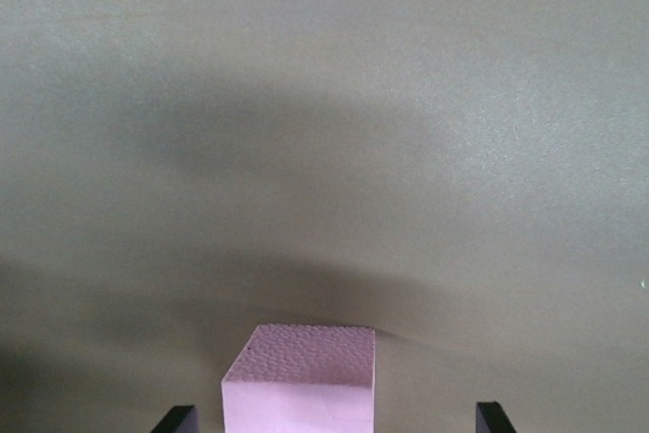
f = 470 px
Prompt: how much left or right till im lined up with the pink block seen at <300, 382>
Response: Probably 1.6 cm left.

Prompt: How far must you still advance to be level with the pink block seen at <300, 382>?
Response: That'd be 2.2 cm.

